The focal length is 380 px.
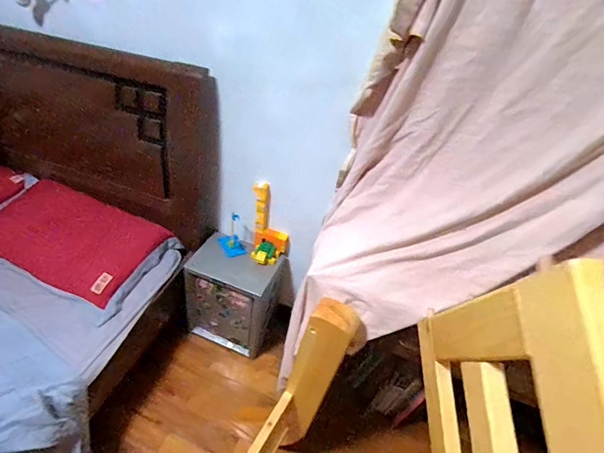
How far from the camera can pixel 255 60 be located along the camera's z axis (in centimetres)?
134.7

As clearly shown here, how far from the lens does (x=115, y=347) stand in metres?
1.125

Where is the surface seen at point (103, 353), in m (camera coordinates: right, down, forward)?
(-0.601, 0.385, 1.108)

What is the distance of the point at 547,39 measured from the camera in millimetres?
834

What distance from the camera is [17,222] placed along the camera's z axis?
1283 millimetres

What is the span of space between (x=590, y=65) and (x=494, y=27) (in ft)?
0.650

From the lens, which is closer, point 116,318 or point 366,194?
point 366,194

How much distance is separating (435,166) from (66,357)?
118.0 centimetres

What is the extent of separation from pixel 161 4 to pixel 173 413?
144.2cm

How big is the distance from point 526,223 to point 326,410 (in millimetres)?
854

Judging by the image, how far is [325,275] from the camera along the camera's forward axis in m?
0.961

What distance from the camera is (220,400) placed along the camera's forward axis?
55.70 inches

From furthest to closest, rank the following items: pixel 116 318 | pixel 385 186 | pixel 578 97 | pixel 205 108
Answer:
pixel 205 108 → pixel 116 318 → pixel 385 186 → pixel 578 97

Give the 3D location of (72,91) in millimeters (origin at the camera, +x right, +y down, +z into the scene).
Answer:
(-652, -385, 1034)

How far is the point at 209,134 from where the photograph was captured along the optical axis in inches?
54.50

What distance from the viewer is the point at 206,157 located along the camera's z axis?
141.9 centimetres

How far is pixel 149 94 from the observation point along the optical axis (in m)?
1.163

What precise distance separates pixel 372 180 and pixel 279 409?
2.140ft

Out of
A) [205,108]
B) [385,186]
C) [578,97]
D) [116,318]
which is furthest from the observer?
[205,108]

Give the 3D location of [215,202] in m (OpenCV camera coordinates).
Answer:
(-0.347, -0.096, 1.497)

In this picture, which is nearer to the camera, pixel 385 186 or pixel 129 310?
pixel 385 186

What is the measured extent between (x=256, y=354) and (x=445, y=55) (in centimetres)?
120.4

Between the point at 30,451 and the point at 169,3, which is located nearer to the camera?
the point at 30,451
